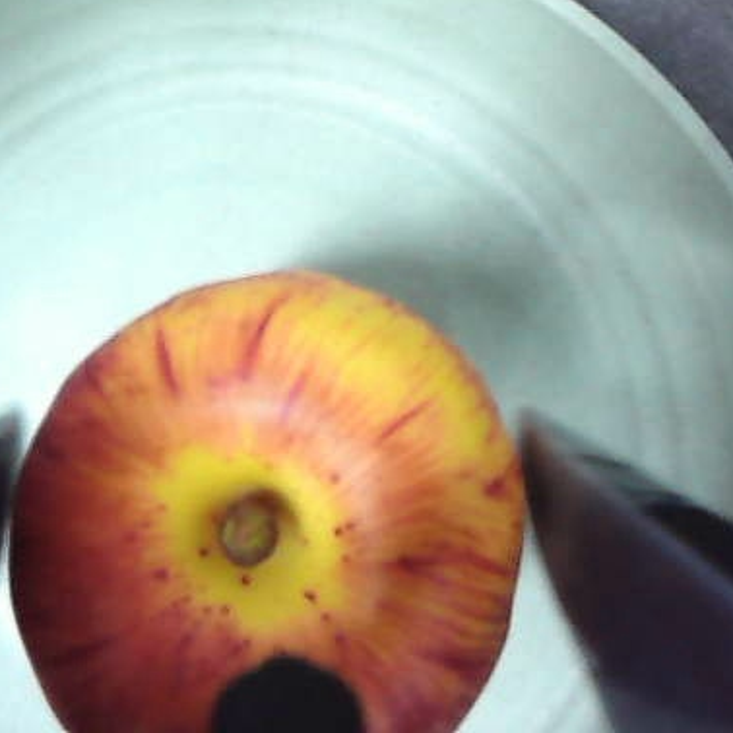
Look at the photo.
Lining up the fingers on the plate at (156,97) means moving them 2.3 cm left and 4.1 cm up.
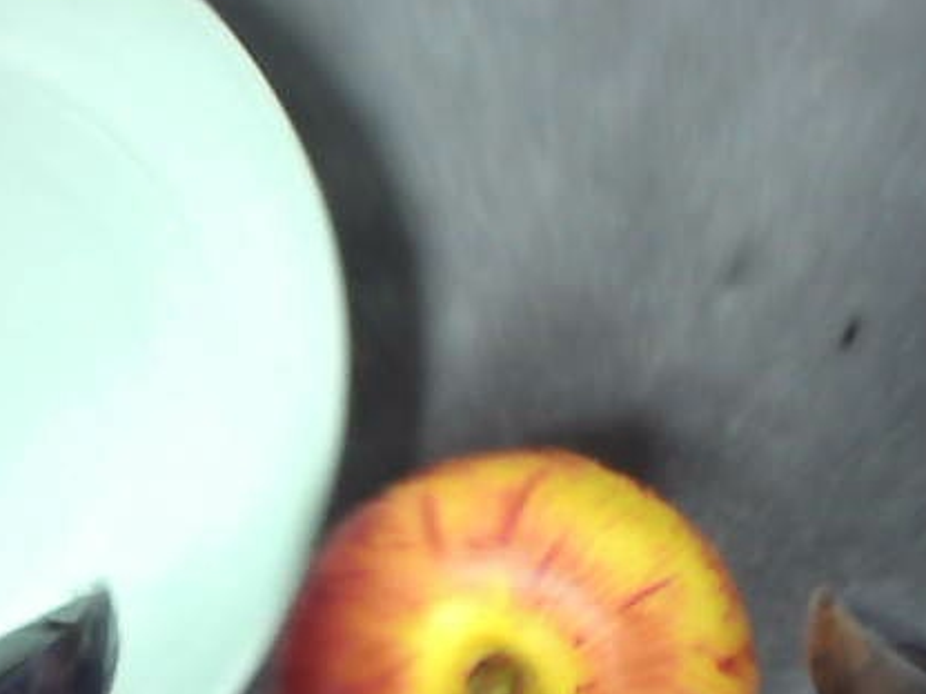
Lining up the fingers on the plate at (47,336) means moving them 8.5 cm left and 1.5 cm up.
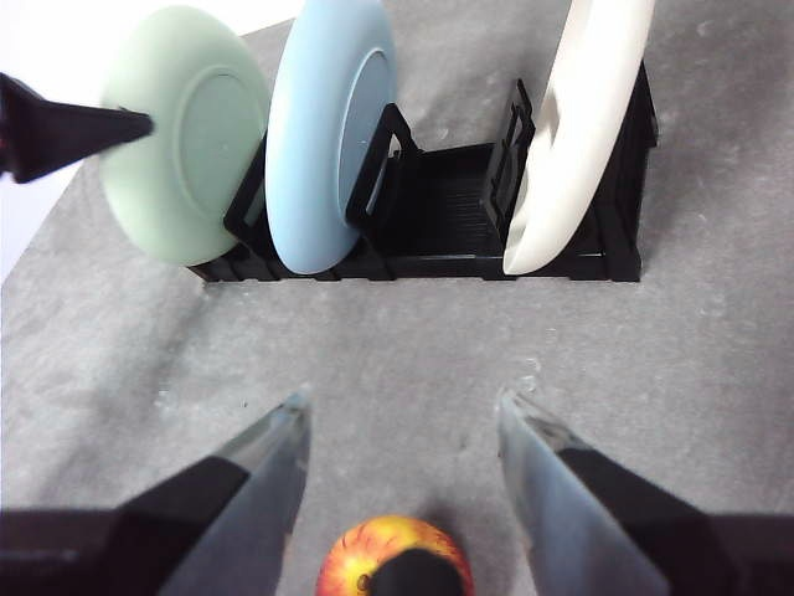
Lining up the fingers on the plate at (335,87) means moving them 4.0 cm left and 6.8 cm up.
